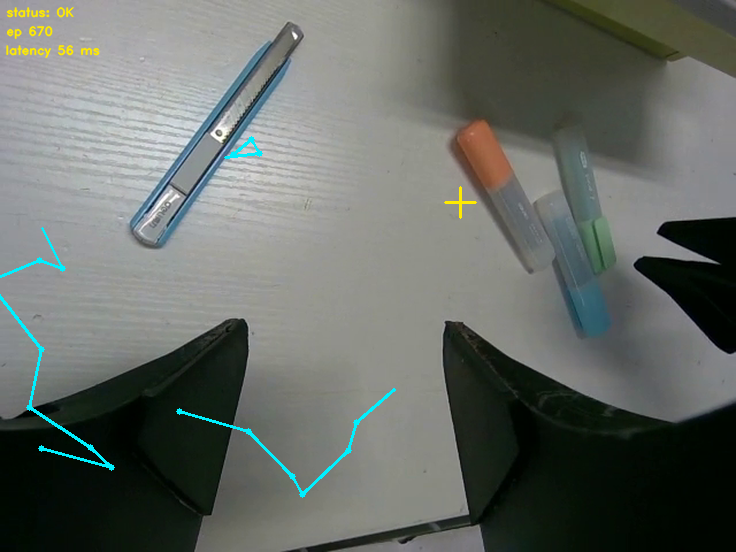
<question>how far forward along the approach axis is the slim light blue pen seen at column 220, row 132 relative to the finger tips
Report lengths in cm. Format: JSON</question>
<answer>{"answer_cm": 12.2}</answer>
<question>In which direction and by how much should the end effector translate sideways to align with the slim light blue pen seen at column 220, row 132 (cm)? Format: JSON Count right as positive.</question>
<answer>{"right_cm": -6.7}</answer>
